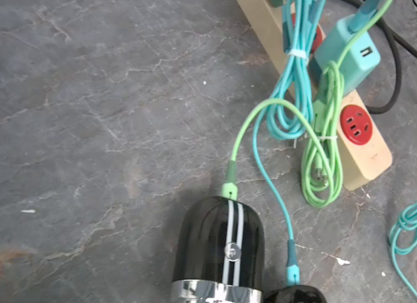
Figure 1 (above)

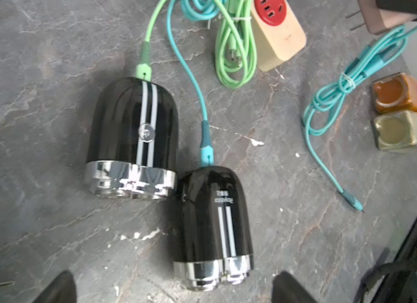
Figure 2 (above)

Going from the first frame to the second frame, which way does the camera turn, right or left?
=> right
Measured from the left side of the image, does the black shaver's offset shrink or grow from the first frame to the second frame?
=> shrink
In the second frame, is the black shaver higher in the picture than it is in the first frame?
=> yes
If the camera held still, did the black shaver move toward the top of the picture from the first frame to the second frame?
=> yes
